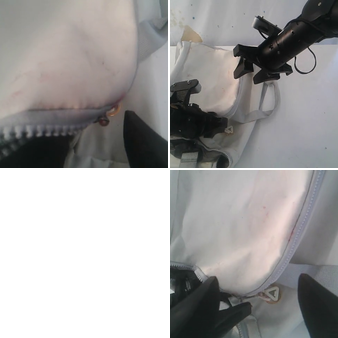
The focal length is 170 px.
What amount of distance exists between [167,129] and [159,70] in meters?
0.074

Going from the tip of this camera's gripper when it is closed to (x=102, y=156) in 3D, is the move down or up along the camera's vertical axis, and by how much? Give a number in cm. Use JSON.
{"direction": "down", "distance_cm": 4.8}

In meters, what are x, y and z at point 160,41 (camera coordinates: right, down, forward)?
(0.098, -0.055, 0.217)

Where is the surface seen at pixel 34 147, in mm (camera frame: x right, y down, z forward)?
(-20, 26, 75)

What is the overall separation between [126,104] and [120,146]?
0.046 m

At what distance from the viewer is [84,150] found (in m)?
0.175

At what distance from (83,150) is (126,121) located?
0.071 meters

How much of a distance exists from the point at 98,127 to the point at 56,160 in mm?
89

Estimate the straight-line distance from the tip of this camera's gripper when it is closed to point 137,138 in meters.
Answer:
0.031

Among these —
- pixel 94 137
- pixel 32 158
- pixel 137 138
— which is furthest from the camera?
pixel 94 137

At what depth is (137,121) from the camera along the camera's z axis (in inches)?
3.91

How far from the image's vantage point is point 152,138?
8.2cm

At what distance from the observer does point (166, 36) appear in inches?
8.82

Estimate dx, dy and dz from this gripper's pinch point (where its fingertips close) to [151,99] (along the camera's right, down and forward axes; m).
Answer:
(0.075, -0.007, 0.090)

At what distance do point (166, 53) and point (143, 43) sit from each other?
0.045 meters

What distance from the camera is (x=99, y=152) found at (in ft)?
0.587

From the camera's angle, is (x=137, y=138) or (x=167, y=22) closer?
(x=137, y=138)

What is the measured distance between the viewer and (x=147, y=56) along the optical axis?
215 millimetres

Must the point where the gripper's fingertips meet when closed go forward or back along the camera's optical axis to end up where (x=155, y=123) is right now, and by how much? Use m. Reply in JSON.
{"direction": "forward", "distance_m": 0.088}

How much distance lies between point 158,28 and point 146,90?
86 millimetres

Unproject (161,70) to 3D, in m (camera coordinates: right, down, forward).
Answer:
(0.102, -0.018, 0.221)

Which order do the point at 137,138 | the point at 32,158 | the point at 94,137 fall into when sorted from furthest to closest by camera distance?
the point at 94,137 → the point at 137,138 → the point at 32,158

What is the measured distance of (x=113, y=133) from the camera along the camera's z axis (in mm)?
186

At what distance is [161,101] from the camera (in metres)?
0.215

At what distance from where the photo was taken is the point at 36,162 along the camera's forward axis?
0.222 feet

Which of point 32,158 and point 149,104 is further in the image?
point 149,104

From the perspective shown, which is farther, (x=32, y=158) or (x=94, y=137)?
(x=94, y=137)
